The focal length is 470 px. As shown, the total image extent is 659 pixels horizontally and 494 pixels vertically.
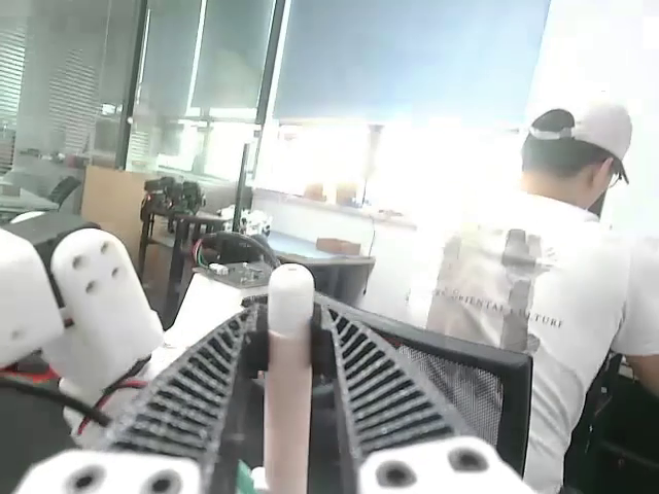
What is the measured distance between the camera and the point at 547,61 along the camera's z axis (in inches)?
73.45

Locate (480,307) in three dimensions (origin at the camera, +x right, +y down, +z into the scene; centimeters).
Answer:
(26.7, 11.4, 79.8)

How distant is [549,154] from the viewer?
0.81 meters

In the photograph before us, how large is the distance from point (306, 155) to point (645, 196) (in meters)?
1.68

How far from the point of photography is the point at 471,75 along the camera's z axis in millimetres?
2136

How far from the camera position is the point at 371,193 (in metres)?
2.46

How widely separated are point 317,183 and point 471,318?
6.429 feet

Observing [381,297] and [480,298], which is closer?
[480,298]

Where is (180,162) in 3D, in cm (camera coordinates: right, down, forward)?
(-100.8, -55.2, 330.6)

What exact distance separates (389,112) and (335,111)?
35.5cm

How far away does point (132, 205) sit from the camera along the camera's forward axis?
2.82 meters

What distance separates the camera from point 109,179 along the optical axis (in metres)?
2.78

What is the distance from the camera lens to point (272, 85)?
2898 millimetres

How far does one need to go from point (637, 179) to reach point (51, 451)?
188.0cm

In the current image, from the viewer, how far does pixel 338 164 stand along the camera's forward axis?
2606 mm

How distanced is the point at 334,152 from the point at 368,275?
0.72 meters

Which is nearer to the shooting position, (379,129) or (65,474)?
(65,474)

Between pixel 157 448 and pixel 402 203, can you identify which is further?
pixel 402 203

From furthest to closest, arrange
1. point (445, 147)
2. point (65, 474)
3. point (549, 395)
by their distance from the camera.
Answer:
point (445, 147), point (549, 395), point (65, 474)

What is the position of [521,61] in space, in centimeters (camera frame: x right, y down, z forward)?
(84.1, -76.2, 199.9)

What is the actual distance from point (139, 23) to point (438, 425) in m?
3.60

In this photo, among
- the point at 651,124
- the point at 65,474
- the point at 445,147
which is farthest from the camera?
the point at 445,147

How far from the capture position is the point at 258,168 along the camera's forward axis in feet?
9.72
